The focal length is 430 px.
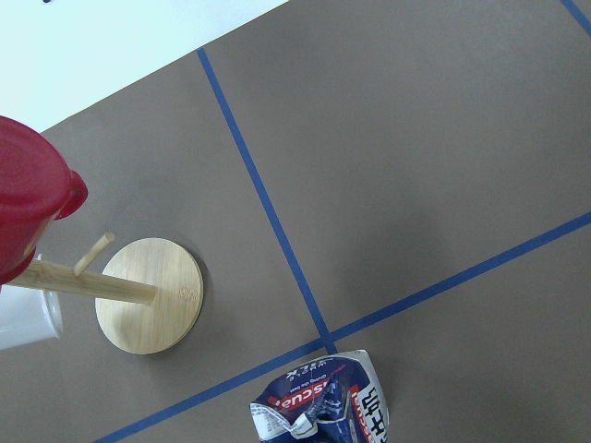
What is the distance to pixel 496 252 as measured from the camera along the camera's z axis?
42.5 cm

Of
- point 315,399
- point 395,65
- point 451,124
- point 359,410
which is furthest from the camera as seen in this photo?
point 395,65

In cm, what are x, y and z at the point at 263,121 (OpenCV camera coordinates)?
(-3.9, -12.3, 51.4)

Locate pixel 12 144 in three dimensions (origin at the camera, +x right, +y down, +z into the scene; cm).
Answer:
(-14.8, -4.2, 22.3)

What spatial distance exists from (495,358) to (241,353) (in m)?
0.249

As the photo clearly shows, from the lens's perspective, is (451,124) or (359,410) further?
(451,124)

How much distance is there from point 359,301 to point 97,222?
0.330 m

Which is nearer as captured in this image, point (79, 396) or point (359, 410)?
point (359, 410)

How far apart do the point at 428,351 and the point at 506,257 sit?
0.394 feet

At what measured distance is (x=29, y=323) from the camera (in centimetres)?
35.9

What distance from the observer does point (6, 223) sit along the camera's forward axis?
203 mm

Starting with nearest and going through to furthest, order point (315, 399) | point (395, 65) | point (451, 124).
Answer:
point (315, 399)
point (451, 124)
point (395, 65)

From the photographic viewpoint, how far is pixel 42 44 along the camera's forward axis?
739mm

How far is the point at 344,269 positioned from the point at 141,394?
257 millimetres

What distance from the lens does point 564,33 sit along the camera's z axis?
0.466 m

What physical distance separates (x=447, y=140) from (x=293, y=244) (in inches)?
7.89

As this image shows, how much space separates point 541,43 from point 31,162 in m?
0.503

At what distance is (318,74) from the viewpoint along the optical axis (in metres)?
0.515

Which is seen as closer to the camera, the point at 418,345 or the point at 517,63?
the point at 418,345

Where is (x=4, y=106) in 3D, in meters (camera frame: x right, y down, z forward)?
(-0.490, -0.198, 0.718)

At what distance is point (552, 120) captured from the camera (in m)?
0.446

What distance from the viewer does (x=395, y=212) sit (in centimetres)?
45.5

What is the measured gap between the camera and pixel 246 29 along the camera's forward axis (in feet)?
1.814
